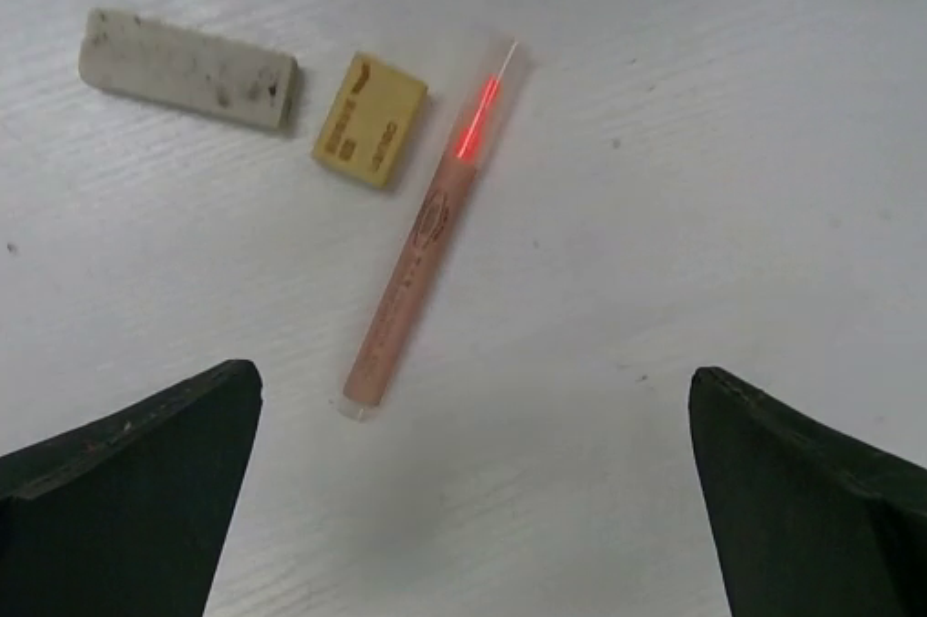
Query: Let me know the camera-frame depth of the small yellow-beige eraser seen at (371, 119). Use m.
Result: about 0.195 meters
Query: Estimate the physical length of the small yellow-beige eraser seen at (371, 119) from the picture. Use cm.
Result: about 3.2 centimeters
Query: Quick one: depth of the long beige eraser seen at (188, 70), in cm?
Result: about 18.9 centimeters
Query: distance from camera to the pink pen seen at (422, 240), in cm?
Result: about 20.4 centimeters
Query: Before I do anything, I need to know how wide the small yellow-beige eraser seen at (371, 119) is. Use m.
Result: about 0.023 meters
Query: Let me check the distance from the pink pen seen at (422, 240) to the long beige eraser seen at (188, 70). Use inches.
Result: about 3.0 inches
